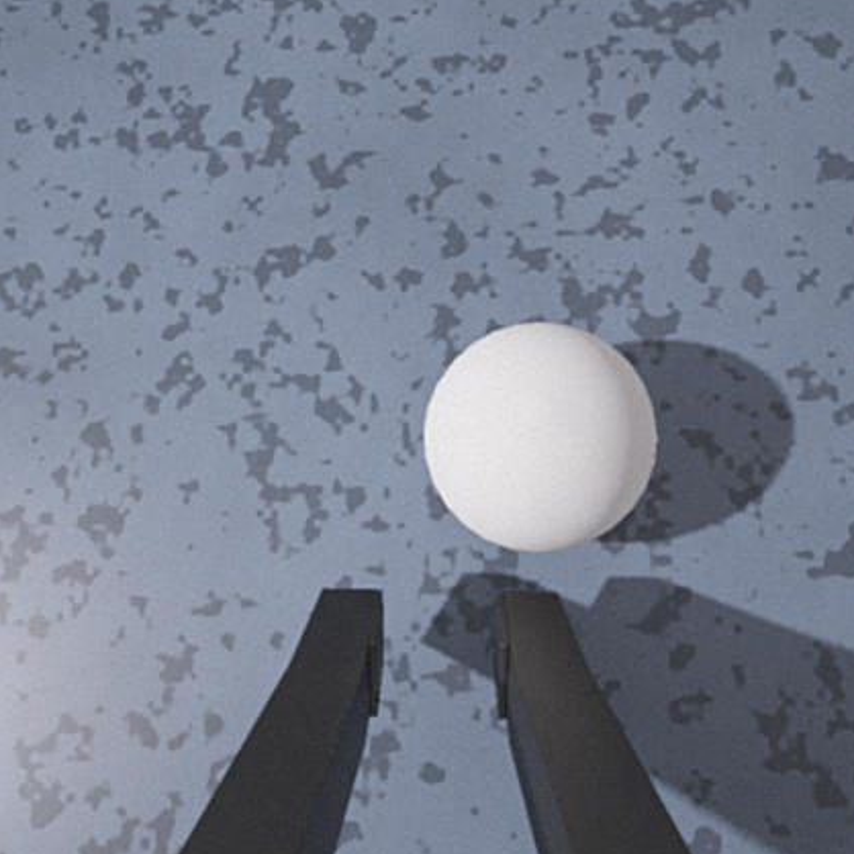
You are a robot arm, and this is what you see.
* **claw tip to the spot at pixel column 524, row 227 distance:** 4 inches
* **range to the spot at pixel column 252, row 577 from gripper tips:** 2 inches
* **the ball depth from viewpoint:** 5 inches
